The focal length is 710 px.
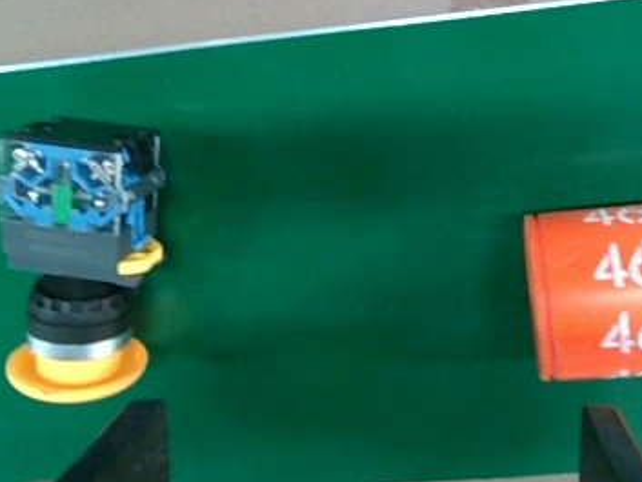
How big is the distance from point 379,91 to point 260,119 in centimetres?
3.6

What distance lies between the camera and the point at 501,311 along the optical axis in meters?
0.213

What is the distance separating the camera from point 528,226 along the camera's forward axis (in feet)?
0.616

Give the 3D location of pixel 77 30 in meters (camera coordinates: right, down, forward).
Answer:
(-0.096, -0.085, 0.289)

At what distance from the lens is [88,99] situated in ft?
0.724

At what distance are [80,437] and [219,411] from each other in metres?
0.050

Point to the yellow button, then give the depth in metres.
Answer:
(73,257), 0.211 metres

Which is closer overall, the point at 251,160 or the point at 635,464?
the point at 635,464

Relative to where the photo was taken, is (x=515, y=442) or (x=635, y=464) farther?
(x=515, y=442)

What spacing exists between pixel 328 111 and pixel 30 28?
0.155 metres

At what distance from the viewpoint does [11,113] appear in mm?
227

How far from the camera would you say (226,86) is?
0.210m

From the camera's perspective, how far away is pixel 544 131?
0.193m

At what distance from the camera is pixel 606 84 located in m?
0.185

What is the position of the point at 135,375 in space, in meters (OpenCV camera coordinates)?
(-0.056, 0.041, 0.232)

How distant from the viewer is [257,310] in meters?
0.230

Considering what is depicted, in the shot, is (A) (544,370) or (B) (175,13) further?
(B) (175,13)

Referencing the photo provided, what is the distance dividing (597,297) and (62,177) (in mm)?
146
